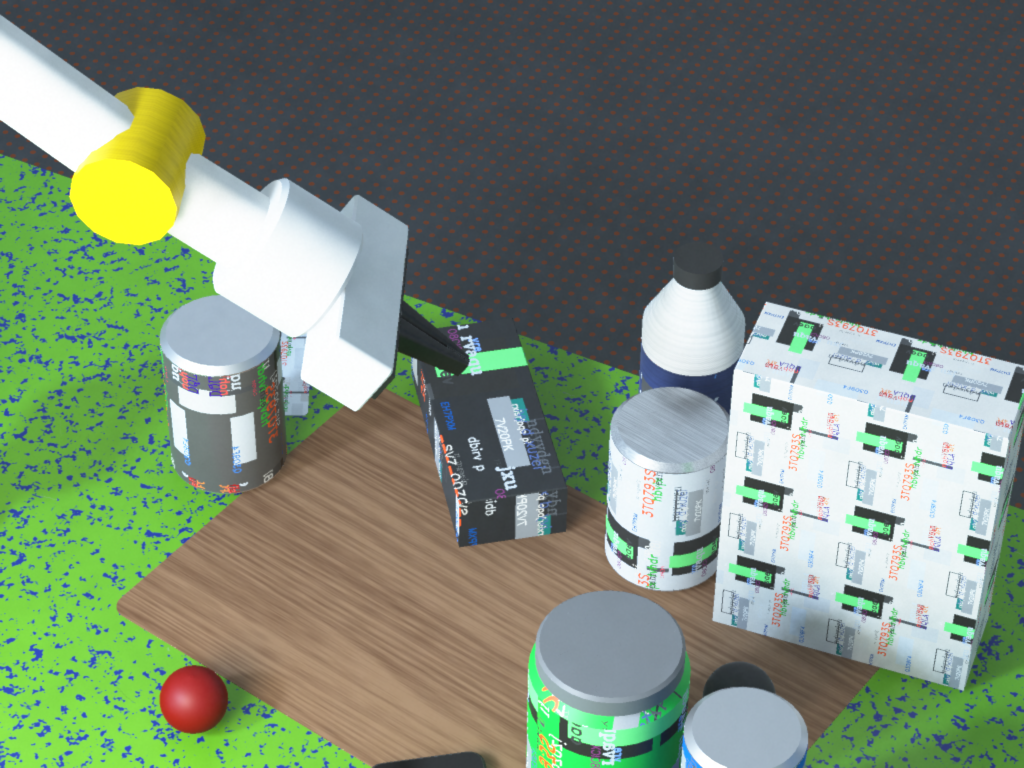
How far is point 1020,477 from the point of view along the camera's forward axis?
9.575 feet

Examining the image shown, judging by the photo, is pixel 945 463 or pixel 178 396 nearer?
pixel 945 463

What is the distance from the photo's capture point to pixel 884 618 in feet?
5.47

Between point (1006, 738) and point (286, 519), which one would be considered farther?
point (286, 519)

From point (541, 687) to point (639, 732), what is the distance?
0.06 meters

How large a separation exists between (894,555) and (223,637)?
1.330 feet

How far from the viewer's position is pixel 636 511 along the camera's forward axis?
1.70 metres

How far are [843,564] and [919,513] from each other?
6.9 cm

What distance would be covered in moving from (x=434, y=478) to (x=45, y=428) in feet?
0.84

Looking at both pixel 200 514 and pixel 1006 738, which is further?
pixel 200 514

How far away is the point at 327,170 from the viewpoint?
3.28 metres

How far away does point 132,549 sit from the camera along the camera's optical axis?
176.2cm

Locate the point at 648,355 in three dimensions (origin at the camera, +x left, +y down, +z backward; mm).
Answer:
(-84, -18, -1747)

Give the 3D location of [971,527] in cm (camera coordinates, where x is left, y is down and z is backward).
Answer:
(-25.8, 8.1, -159.4)

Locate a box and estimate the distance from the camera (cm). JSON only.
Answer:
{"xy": [492, 439], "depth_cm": 177.9}

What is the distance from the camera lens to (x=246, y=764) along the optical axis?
1638 millimetres

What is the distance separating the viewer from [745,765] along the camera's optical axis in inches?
58.41

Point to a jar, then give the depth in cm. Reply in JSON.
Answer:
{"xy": [607, 685], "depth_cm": 152.3}

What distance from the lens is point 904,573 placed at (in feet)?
5.37
